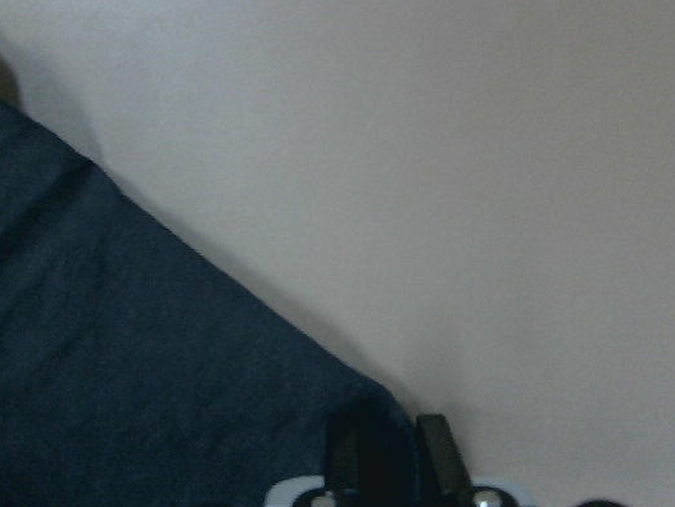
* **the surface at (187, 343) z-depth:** 0.180 metres
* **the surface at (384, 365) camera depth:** 0.173 metres
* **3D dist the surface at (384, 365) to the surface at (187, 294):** 0.064 metres
